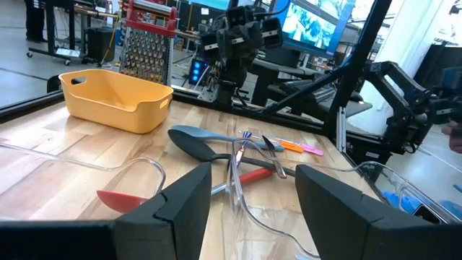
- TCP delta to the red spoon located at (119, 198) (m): left by 0.148, then down by 0.117, then forward by 0.141
